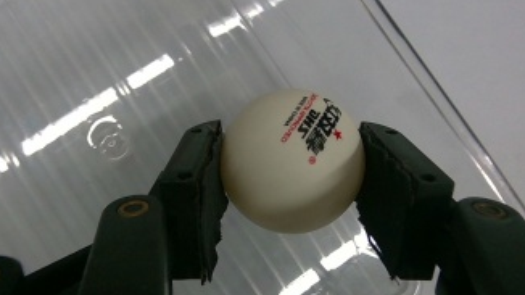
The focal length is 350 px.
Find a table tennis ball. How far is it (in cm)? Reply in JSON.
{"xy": [292, 162], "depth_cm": 8.1}
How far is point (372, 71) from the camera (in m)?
0.16
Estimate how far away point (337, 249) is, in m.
0.15
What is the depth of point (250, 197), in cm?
8.6
